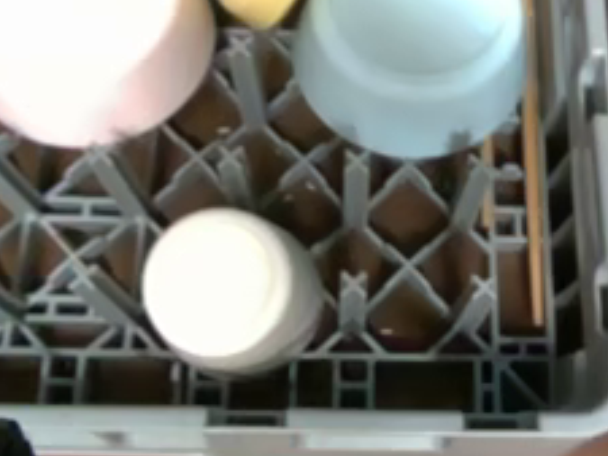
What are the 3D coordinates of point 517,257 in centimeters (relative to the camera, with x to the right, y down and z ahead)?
(10.9, 1.5, 43.8)

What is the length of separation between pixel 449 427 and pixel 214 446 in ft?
0.299

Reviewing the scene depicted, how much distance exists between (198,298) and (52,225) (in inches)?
5.47

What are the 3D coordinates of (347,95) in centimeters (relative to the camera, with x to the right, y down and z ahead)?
(2.0, -6.0, 39.5)

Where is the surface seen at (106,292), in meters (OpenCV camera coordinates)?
(-0.090, 0.029, 0.431)

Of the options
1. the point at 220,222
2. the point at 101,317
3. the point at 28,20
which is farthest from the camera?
the point at 101,317

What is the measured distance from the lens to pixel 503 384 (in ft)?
1.362

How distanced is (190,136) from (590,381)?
239 mm

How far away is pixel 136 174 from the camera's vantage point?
0.459 m

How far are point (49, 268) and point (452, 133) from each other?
20.9 cm

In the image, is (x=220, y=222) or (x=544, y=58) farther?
(x=544, y=58)

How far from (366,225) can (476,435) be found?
138 millimetres

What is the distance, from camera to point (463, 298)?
0.427 m

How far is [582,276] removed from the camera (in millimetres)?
381

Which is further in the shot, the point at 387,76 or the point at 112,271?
the point at 112,271

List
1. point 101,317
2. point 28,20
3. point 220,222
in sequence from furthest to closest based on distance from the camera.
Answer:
point 101,317
point 28,20
point 220,222

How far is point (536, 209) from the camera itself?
435 millimetres

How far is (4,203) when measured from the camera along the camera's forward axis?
425 millimetres

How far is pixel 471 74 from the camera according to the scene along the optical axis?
37.9cm

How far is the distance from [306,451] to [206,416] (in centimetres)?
6.8

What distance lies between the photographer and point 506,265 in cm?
43.7

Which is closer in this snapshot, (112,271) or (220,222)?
(220,222)

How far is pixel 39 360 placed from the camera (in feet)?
1.426
